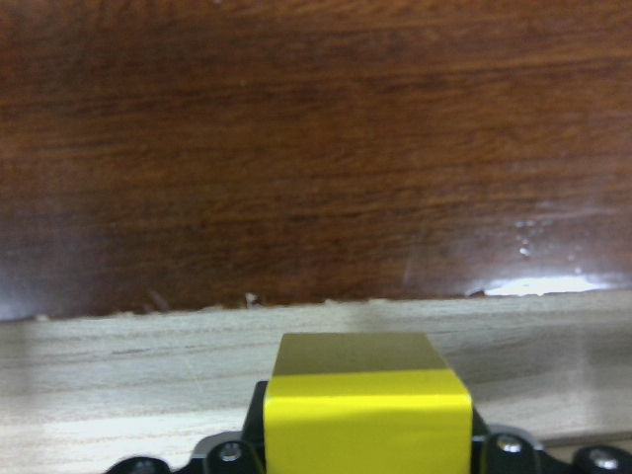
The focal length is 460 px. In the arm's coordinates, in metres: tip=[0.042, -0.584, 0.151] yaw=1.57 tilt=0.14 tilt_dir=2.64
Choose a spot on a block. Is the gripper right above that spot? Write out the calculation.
Block: pixel (364, 409)
Where the gripper would land: (354, 403)
Gap right in the picture ≈ -0.005 m (measured in the arm's xy plane; from this camera angle, the point appears right of the landing spot)
Gap up in the picture ≈ 0.017 m
Picture right, in the arm's axes = (cos(yaw), sin(yaw)) = (cos(1.57), sin(1.57)) = (0.001, 1.000)
Picture up, in the arm's axes = (-sin(yaw), cos(yaw)) = (-1.000, 0.001)
Move = gap right × picture right + gap up × picture up = -0.005 × (0.001, 1.000) + 0.017 × (-1.000, 0.001) = (-0.017, -0.005) m
Goal = tip + move = (0.042, -0.584) + (-0.017, -0.005) = (0.025, -0.589) m
Length of the move = √((-0.017)² + (-0.005)²) = 0.018 m
Lined up (within 0.02 m)? 0.018 < 0.02, so yes
